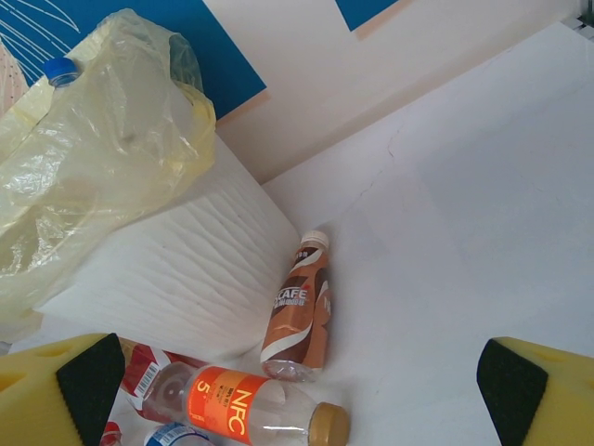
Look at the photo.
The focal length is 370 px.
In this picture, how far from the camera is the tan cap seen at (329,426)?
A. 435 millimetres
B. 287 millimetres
B
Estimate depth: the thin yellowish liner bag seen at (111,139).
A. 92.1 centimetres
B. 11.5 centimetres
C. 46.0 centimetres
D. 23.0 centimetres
D
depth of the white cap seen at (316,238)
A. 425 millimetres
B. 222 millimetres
A
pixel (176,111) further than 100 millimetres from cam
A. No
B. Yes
B
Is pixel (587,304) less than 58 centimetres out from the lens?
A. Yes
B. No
A
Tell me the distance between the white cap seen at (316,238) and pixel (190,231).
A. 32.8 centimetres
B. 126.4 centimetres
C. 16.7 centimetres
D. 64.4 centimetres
C
